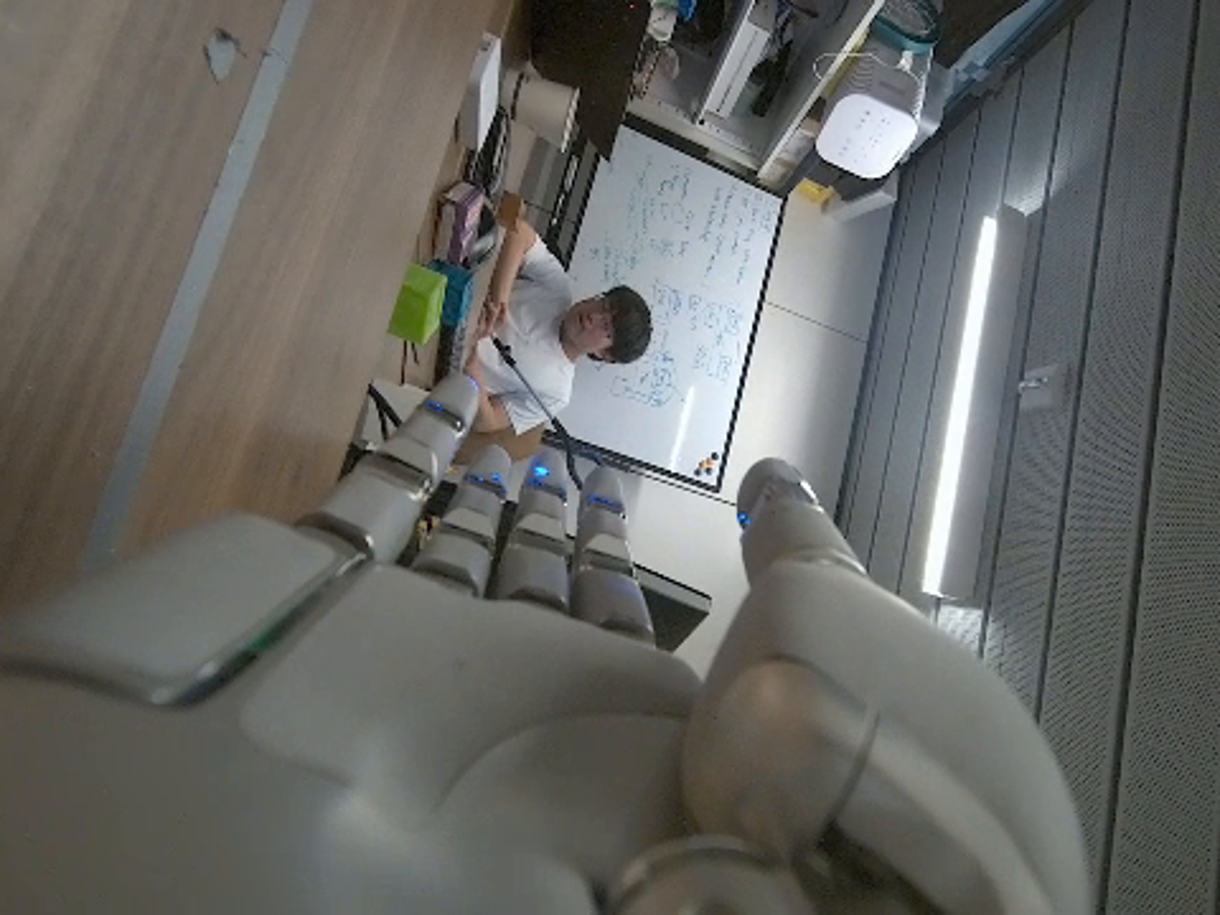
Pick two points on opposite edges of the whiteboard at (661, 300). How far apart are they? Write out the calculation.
True size ≈ 117.2 cm
Edges: (626, 459), (693, 159)
Size in pixels = √((693 − 626)² + (459 − 159)²) = 307 px
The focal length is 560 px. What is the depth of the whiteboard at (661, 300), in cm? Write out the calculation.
Distance = focal length × true size / size in pixels = 560 × 117.2 / 307 = 213.8 cm
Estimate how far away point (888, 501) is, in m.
2.287
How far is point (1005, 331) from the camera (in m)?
1.898
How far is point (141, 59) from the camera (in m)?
0.183
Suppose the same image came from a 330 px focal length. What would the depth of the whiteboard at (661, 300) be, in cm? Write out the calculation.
Distance = focal length × true size / size in pixels = 330 × 117.2 / 307 = 126.0 cm
